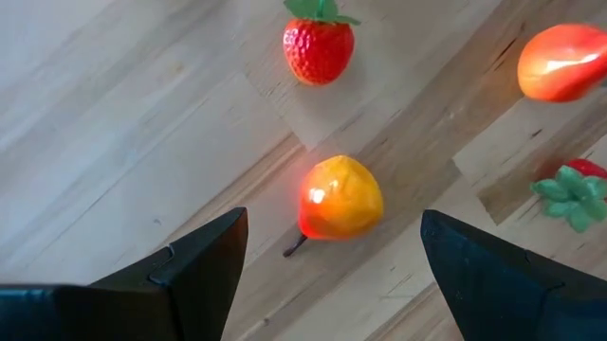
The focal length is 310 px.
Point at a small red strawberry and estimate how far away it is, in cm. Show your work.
Position in the image: (319, 36)
Opposite edges: (283, 42), (354, 42)
Size in the image = 354 - 283 = 71 px
Real size ≈ 2.6 cm
Depth = focal length · real size / size in the image = 310 · 2.6 / 71 = 11.4 cm
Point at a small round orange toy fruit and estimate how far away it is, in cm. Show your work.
Position in the image: (340, 193)
Opposite edges: (315, 164), (337, 240)
Size in the image = √((337 - 315)² + (240 - 164)²) = 79 px
Real size ≈ 2.9 cm
Depth = focal length · real size / size in the image = 310 · 2.9 / 79 = 11.4 cm
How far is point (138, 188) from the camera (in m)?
0.120
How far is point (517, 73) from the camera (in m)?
0.137
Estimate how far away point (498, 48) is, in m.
0.133
